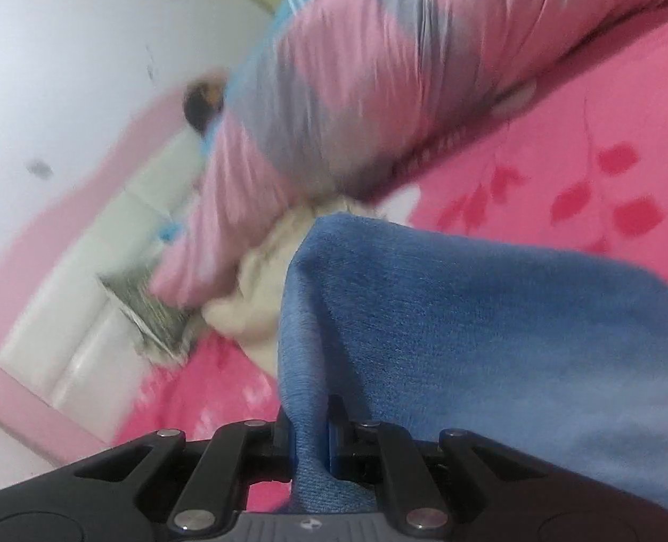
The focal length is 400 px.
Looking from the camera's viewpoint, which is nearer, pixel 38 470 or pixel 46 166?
pixel 38 470

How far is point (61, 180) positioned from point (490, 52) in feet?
3.966

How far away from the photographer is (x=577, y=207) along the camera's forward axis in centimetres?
31.8

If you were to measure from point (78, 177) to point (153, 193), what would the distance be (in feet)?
0.877

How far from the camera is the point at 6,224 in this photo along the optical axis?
0.872 m

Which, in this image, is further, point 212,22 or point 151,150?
point 212,22

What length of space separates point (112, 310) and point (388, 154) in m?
0.819

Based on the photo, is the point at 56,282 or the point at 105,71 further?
the point at 105,71

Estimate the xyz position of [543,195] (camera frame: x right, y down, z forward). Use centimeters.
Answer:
(21.6, -8.2, 36.5)

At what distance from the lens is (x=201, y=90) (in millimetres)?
1209

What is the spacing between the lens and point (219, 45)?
5.320 feet

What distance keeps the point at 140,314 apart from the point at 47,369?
31.4 centimetres

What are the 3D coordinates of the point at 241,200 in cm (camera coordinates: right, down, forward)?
(-15.4, -11.9, 64.8)

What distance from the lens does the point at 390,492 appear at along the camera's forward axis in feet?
0.204

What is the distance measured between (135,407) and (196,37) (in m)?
1.614

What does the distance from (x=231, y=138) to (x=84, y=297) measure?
0.663 meters

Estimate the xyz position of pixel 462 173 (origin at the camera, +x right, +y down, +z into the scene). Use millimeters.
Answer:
(177, -136, 520)

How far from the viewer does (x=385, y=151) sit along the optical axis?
2.001ft

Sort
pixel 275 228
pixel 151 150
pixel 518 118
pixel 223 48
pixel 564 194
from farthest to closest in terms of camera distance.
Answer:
pixel 223 48 > pixel 151 150 > pixel 275 228 > pixel 518 118 > pixel 564 194

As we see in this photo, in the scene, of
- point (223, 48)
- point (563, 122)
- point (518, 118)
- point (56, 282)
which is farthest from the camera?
point (223, 48)

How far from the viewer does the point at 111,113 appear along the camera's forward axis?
1.195 metres

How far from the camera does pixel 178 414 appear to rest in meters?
0.663

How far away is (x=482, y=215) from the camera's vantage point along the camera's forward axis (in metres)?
0.426
